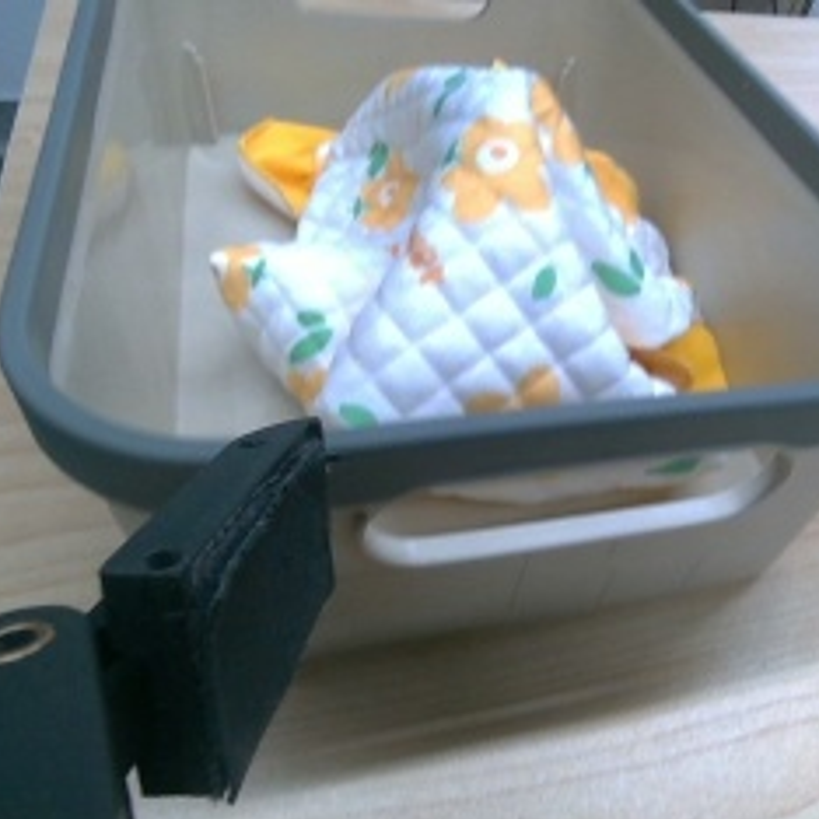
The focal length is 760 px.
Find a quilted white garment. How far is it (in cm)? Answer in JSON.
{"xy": [463, 292], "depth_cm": 16.4}
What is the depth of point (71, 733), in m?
0.052
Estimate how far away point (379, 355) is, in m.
0.163
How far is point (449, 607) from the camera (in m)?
0.176
